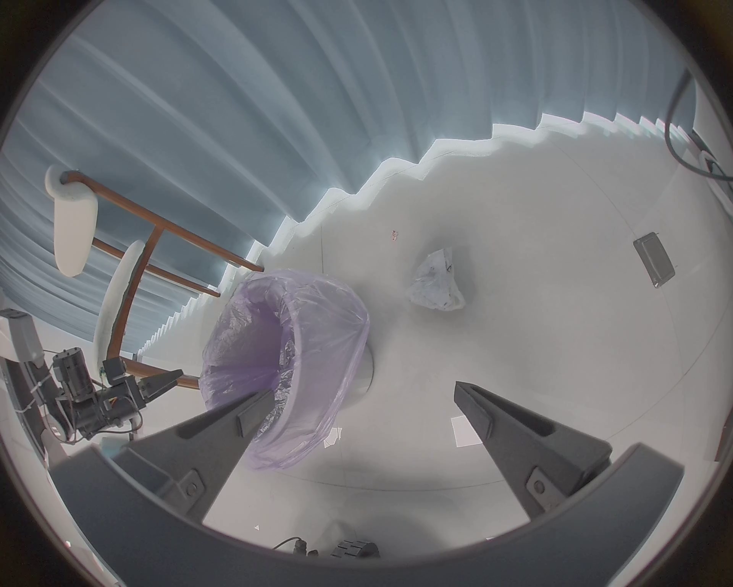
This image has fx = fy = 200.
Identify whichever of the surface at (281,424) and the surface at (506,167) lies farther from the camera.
It would be the surface at (506,167).
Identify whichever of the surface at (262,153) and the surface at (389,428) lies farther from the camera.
It would be the surface at (262,153).
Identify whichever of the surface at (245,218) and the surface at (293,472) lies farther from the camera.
It would be the surface at (245,218).
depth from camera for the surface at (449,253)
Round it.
Estimated at 14 in.
